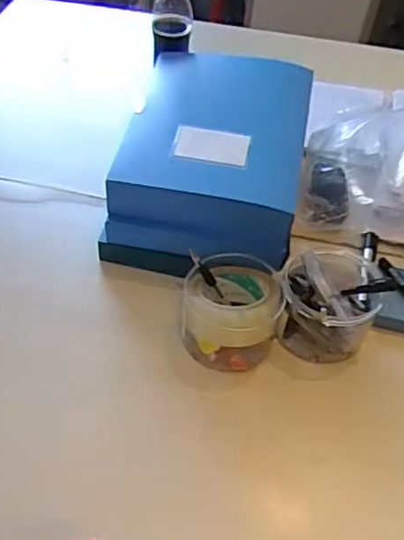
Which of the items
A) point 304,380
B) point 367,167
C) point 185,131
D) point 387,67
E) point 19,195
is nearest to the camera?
point 304,380

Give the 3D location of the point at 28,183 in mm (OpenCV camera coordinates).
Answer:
(-276, -136, 906)

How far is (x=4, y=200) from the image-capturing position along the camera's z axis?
0.89 m

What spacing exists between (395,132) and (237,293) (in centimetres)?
40.5

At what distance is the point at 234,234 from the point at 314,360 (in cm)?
18.7

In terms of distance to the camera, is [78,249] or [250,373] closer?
[250,373]

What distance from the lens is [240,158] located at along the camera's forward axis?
0.74 m

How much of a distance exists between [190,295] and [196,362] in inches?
3.65

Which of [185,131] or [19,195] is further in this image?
[19,195]

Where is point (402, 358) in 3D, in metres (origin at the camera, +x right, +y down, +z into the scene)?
(0.252, 0.113, 0.728)

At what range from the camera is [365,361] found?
2.366ft

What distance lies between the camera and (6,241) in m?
0.86

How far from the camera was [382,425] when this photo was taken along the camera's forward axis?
0.67 m

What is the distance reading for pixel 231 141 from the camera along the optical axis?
30.39 inches

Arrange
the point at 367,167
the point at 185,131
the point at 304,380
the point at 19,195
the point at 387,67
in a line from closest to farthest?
1. the point at 304,380
2. the point at 185,131
3. the point at 19,195
4. the point at 367,167
5. the point at 387,67

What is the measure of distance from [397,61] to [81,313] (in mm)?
889

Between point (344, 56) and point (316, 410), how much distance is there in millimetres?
878

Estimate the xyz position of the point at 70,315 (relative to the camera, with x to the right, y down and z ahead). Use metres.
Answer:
(-0.181, 0.063, 0.768)

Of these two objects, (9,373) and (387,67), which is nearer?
(9,373)

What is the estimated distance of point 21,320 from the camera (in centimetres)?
76.7

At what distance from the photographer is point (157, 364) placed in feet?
2.35

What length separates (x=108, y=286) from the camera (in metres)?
0.78

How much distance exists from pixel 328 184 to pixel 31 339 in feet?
1.50
